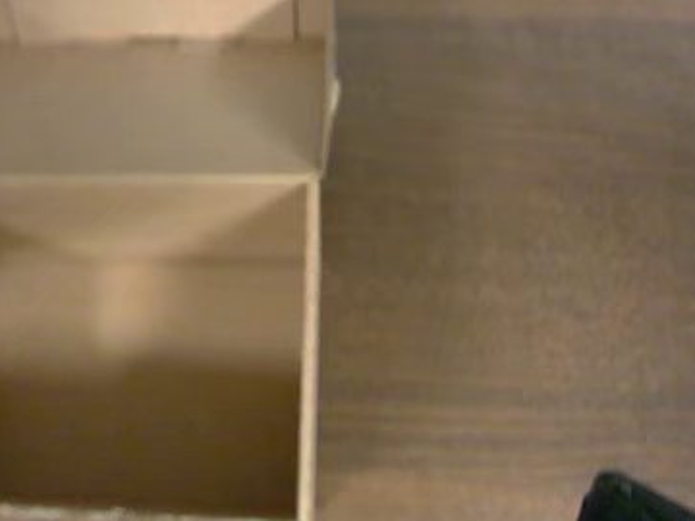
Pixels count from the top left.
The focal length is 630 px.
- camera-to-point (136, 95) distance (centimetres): 30.8
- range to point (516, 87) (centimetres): 39.0
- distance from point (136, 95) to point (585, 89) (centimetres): 25.9
